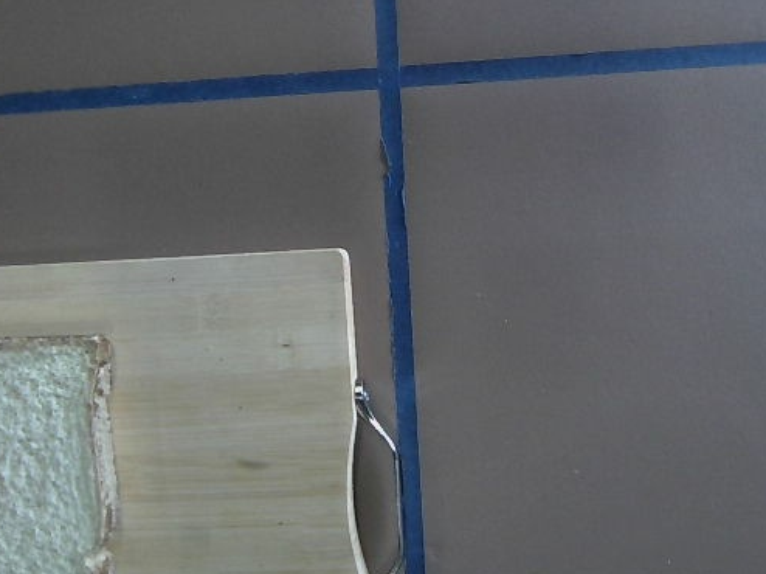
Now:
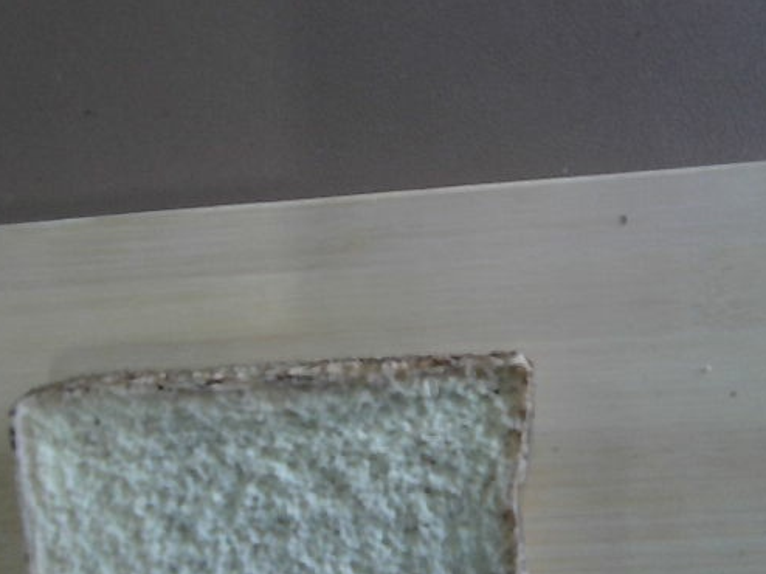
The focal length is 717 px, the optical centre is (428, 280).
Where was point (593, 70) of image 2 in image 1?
[173, 202]
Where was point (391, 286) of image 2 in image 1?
[67, 308]
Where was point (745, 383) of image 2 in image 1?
[226, 355]
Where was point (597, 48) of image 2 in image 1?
[175, 192]
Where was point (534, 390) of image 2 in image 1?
[131, 357]
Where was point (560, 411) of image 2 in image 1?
[144, 367]
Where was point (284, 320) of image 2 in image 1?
[18, 324]
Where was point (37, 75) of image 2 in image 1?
out of view
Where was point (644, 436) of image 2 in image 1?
[182, 379]
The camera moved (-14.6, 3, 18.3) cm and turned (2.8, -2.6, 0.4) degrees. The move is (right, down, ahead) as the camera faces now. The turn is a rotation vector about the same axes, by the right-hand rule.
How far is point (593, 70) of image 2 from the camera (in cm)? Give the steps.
Same point in image 1: (173, 202)
Lens distortion: small
With the camera's turn undone = (173, 202) rotated by (-2.8, 2.6, -0.4) degrees = (210, 240)
Shift in x = 210 - 593 = -383 px
Pixels from centre = 210 - 428 = -218 px
Depth = (focal length * move right - pixels from centre * move ahead) / shift = (717 * (-14.6) - (-218) * 18.3) / (-383) = (-10468.2 - (-3989.4)) / (-383) = -6478.8 / (-383) = 16.9 cm
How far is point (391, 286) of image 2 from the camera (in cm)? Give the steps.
Same point in image 1: (67, 308)
Lens distortion: small
With the camera's turn undone = (67, 308) rotated by (-2.8, 2.6, -0.4) degrees = (106, 345)
Shift in x = 106 - 391 = -285 px
Pixels from centre = 106 - 428 = -322 px
Depth = (focal length * move right - pixels from centre * move ahead) / shift = (717 * (-14.6) - (-322) * 18.3) / (-285) = (-10468.2 - (-5892.6)) / (-285) = -4575.6 / (-285) = 16.1 cm
